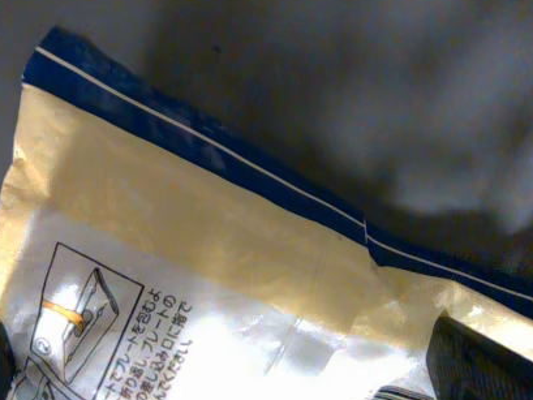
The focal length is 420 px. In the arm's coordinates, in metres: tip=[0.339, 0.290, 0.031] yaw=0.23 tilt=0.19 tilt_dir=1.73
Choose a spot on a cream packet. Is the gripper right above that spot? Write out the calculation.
Cream packet: pixel (222, 284)
Going straight down, the gripper lands at: (219, 344)
Offset right in the image ≈ 0.000 m
Offset up in the image ≈ 0.016 m
Image right, in the arm's axes = (cos(yaw), sin(yaw)) = (cos(0.23), sin(0.23)) = (0.974, 0.228)
Image up, in the arm's axes = (-sin(yaw), cos(yaw)) = (-0.228, 0.974)
Move = offset right × image right + offset up × image up = 0.000 × (0.974, 0.228) + 0.016 × (-0.228, 0.974) = (-0.004, 0.016) m
Target = tip + move = (0.339, 0.290) + (-0.004, 0.016) = (0.335, 0.306) m
Length of the move = √((-0.004)² + 0.016²) = 0.016 m
Lined up (within 0.02 m)? 0.016 < 0.02, so yes
